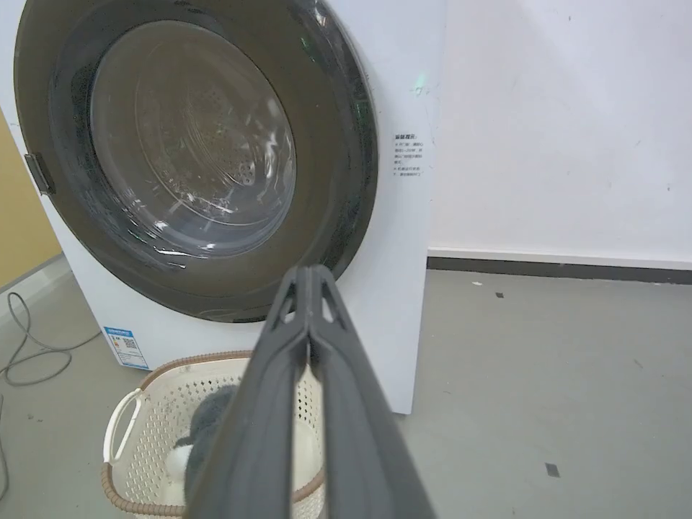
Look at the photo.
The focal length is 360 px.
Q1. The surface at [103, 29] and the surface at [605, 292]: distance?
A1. 118.0 cm

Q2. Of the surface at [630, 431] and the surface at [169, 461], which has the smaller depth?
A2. the surface at [169, 461]

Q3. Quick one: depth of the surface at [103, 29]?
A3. 36.8 cm

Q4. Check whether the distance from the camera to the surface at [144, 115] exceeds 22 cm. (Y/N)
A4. Y

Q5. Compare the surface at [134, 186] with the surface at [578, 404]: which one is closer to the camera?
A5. the surface at [134, 186]

